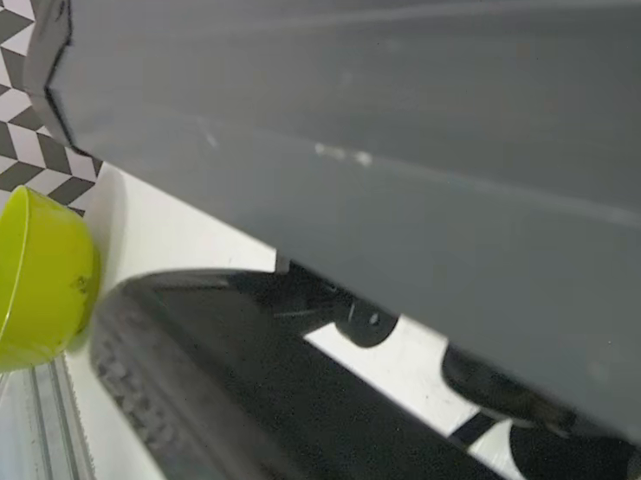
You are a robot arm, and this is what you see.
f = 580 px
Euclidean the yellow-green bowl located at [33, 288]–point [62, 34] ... 246 mm.
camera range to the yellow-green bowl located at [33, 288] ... 343 mm.
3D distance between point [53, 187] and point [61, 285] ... 152 mm.
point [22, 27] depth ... 418 mm.
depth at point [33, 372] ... 445 mm.
